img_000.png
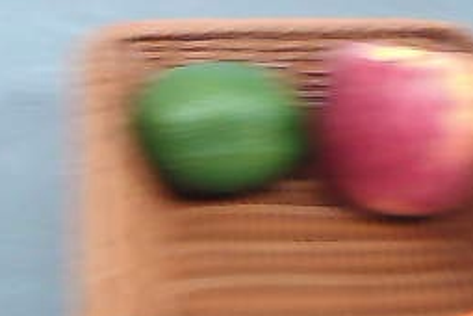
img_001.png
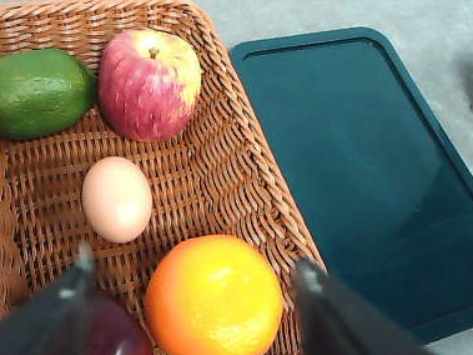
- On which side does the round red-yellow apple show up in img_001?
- Left.
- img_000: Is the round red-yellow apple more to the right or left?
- Right.
